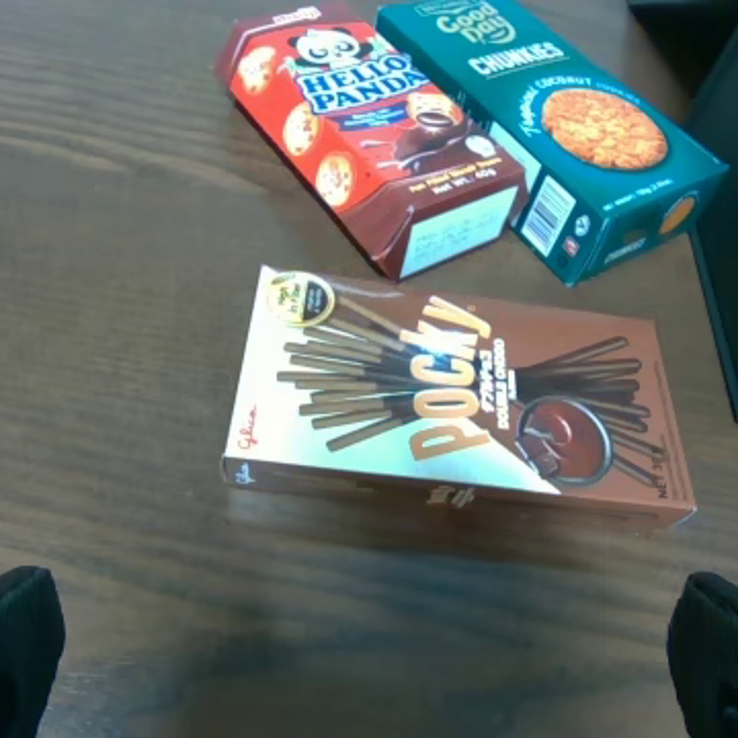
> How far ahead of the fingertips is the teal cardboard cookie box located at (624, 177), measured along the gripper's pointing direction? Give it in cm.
around 20.2 cm
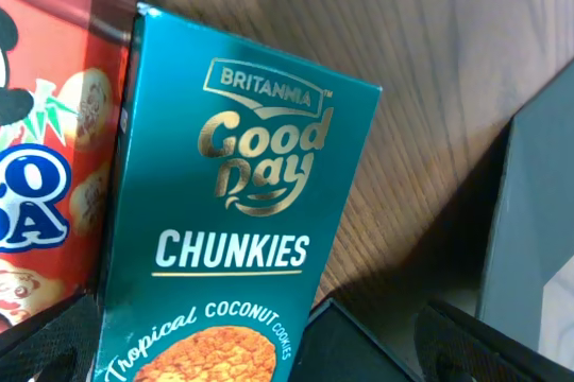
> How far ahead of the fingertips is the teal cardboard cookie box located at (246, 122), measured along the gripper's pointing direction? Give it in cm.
around 2.9 cm
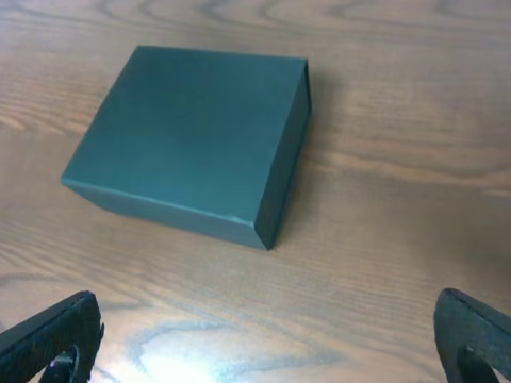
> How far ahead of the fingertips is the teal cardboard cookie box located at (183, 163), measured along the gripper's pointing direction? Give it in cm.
around 21.9 cm
